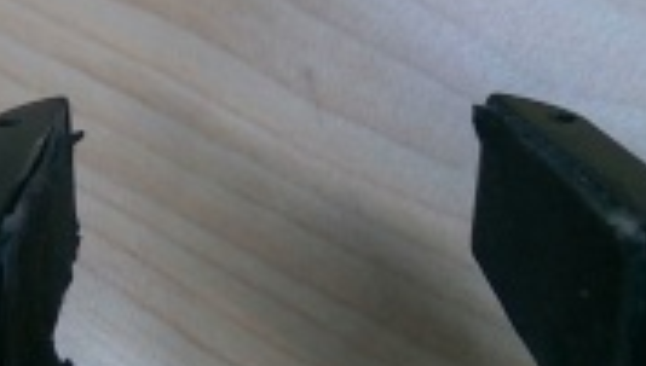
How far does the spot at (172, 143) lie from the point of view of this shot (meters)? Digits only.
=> 0.134
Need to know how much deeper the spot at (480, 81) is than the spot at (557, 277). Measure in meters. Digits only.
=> 0.052
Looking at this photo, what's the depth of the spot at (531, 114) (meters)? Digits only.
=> 0.095
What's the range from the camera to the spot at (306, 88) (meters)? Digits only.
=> 0.136
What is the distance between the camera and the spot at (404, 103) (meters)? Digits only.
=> 0.136
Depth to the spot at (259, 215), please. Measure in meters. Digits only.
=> 0.133
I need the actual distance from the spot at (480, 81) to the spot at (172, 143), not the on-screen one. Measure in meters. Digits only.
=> 0.053
